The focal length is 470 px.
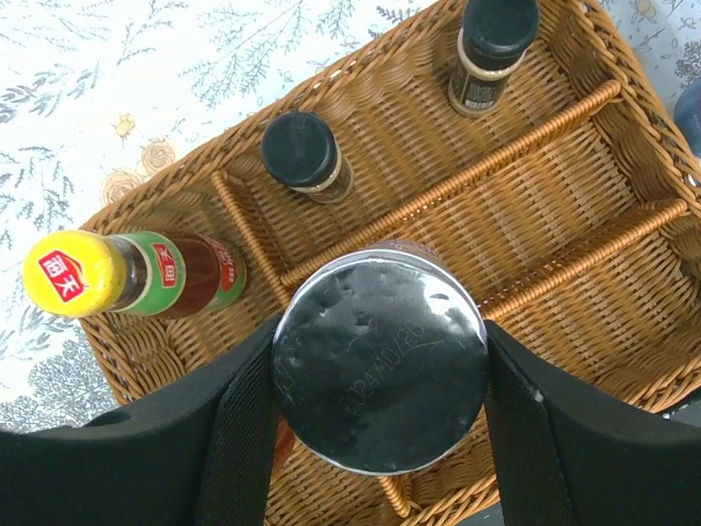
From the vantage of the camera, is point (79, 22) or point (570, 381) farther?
point (79, 22)

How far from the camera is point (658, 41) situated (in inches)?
13.42

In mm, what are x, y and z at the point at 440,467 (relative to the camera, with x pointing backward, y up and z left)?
(-344, -152, -68)

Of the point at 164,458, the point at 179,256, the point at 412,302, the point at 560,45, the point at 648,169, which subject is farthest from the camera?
the point at 560,45

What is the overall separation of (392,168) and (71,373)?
305 millimetres

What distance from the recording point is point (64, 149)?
40.2cm

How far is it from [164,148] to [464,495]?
0.341 m

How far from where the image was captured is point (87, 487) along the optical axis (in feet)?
0.175

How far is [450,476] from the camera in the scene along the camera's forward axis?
321 millimetres

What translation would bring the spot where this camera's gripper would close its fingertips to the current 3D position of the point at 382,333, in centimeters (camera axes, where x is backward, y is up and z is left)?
(3.1, 0.3, 0.3)

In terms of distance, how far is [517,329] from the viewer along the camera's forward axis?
0.343m

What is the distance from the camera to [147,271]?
0.701 feet

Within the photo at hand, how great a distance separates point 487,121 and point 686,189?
142mm

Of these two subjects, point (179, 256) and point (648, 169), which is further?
point (648, 169)

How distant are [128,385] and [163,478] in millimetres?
294

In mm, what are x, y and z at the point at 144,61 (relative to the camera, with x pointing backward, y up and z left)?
(-395, 162, 166)

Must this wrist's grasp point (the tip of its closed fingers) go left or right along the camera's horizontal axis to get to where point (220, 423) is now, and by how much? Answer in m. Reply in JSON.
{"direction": "left", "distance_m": 0.034}

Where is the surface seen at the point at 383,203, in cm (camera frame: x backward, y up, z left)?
(-35.9, 4.5, -2.6)

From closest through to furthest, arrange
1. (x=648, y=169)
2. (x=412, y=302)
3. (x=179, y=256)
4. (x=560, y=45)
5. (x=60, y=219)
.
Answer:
(x=412, y=302) < (x=179, y=256) < (x=648, y=169) < (x=560, y=45) < (x=60, y=219)

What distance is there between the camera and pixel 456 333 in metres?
0.115

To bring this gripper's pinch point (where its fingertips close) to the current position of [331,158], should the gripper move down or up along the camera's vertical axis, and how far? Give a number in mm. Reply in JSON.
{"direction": "up", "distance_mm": 77}

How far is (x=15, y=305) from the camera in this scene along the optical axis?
1.327 feet

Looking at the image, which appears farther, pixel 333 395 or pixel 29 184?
pixel 29 184

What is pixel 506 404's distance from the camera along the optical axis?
0.108m

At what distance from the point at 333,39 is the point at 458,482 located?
0.341 metres

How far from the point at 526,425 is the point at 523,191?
283 millimetres

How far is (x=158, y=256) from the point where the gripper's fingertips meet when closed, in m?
0.127
